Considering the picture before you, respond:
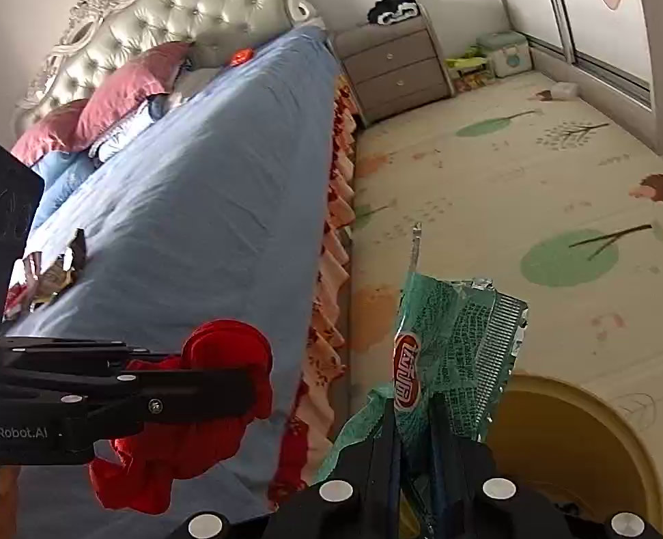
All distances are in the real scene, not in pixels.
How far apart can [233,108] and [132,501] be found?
0.722m

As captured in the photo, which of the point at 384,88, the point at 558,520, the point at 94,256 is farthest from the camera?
the point at 384,88

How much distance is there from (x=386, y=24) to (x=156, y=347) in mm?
1618

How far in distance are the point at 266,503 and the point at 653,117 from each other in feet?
3.890

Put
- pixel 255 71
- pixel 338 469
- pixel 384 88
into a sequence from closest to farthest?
pixel 338 469
pixel 255 71
pixel 384 88

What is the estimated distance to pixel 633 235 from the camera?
69.7cm

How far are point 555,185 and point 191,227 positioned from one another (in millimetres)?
862

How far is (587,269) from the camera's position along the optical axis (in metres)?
0.698

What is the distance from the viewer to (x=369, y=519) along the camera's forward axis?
6.8 centimetres

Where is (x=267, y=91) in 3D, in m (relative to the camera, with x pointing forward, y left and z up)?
(0.853, 0.151, 0.385)

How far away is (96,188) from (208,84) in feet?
3.236

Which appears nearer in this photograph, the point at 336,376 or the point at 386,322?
the point at 336,376

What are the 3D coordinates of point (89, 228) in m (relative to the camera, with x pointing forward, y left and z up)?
(0.523, 0.346, 0.063)

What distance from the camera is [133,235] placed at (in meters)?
0.398

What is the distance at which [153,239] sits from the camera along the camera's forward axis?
41.3 centimetres

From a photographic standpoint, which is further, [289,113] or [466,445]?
[289,113]

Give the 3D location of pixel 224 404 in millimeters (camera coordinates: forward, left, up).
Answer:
(144, 40, -47)

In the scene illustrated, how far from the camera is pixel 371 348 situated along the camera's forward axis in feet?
2.670

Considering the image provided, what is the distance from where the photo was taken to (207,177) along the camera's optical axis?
0.543 meters

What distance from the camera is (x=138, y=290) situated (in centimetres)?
36.4

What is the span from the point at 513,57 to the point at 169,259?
179.2 centimetres

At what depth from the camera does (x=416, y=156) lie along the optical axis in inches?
53.17

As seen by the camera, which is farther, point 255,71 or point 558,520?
point 255,71
